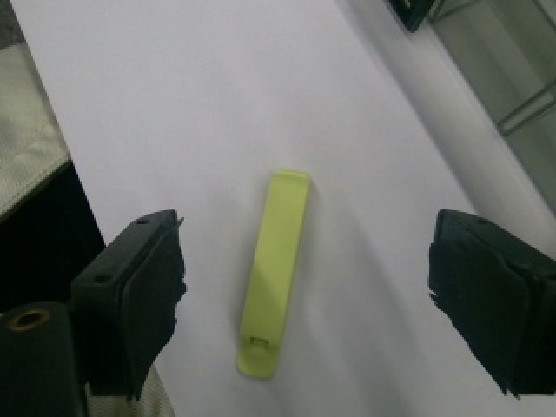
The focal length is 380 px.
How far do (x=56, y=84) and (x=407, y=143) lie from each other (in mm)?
134

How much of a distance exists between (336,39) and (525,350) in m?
0.118

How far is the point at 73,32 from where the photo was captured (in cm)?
14.8

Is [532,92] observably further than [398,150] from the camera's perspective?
No

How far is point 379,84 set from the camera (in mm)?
137

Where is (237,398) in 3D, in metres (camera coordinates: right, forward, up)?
(-0.013, 0.122, -0.062)

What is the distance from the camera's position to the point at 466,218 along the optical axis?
8.8 cm

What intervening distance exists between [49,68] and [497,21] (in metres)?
0.156

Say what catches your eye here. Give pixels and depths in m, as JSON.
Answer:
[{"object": "yellow-green clip", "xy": [275, 270], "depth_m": 0.117}]

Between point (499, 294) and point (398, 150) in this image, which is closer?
point (499, 294)

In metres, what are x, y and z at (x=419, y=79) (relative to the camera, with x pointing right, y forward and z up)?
(0.051, 0.137, 0.047)

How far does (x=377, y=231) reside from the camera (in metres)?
0.129

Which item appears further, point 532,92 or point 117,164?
point 117,164

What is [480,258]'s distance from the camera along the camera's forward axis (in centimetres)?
7.7

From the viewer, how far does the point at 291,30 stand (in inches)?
5.62

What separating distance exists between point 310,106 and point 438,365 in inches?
3.82

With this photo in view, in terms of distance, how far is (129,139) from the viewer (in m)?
0.139

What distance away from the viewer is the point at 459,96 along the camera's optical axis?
13.5 centimetres
